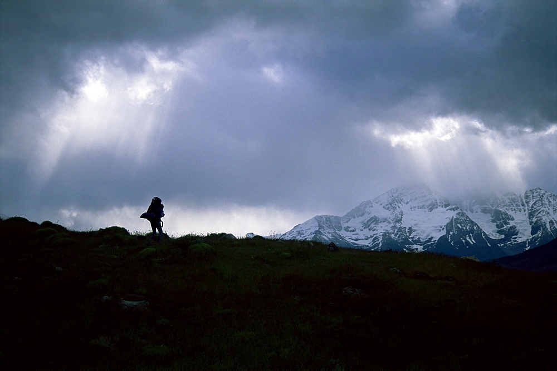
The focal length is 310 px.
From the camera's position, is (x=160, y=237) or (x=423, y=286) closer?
(x=423, y=286)

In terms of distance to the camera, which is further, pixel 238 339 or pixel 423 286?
pixel 423 286

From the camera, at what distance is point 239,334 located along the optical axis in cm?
981

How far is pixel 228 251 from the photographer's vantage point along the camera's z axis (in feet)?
71.7

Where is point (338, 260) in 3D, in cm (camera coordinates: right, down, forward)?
(414, 520, 2134)

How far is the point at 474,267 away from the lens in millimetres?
19188

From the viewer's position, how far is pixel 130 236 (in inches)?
975

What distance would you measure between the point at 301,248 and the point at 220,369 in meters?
16.0

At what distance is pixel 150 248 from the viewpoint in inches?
767

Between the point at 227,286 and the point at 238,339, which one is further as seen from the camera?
the point at 227,286

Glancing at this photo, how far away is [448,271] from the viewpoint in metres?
18.3

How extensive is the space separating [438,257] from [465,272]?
4.91 metres

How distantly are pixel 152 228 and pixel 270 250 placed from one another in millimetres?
8888

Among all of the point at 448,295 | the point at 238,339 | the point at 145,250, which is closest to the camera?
the point at 238,339

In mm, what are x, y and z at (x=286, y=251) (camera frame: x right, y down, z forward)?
(553, 4874, 22688)

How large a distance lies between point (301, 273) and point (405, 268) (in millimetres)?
6964

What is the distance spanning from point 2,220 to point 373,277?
2847 cm

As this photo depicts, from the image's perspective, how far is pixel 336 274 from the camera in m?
16.3

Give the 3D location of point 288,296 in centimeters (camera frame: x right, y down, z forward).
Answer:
(46, 498, 1385)

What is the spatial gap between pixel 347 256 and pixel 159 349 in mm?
16805

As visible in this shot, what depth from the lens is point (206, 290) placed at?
14055 mm

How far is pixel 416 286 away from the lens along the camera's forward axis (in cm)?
1403

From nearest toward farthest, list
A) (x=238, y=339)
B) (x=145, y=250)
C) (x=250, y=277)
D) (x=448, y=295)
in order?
(x=238, y=339), (x=448, y=295), (x=250, y=277), (x=145, y=250)
